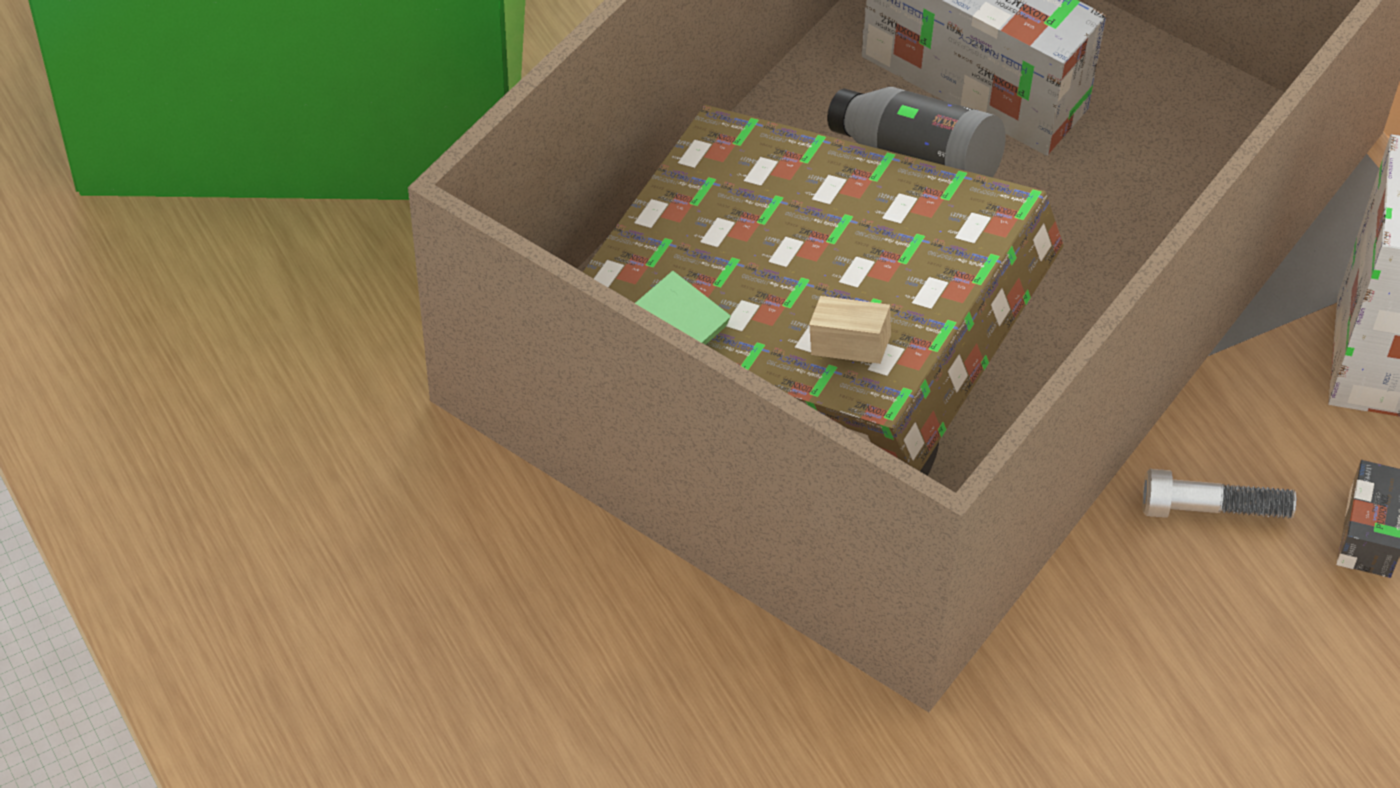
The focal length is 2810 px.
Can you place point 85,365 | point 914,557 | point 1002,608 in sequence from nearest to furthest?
point 914,557, point 1002,608, point 85,365

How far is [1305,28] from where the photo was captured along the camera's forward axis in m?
1.998

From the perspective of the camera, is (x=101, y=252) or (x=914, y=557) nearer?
(x=914, y=557)

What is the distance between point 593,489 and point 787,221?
8.43 inches

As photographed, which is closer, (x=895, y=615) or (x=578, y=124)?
(x=895, y=615)

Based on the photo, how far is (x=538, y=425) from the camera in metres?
1.808

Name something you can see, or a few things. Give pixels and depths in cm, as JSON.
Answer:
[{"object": "bolt", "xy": [1212, 497], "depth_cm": 181.7}, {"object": "block", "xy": [850, 329], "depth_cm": 169.5}]

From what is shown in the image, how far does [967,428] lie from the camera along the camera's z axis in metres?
1.871

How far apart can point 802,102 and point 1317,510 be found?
482 millimetres

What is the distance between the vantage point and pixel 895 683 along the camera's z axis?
174.7 centimetres

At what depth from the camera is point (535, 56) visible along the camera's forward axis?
2.066 meters

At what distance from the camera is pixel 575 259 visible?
1935mm

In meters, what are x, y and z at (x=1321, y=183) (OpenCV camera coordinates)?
(0.430, -0.146, 1.942)

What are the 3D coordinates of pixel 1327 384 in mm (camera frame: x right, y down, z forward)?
(425, -6, 1902)

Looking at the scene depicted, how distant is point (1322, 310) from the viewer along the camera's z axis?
1.939 metres

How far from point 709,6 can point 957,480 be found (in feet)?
1.199

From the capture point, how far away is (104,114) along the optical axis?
6.270ft

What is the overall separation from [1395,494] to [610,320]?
0.532m
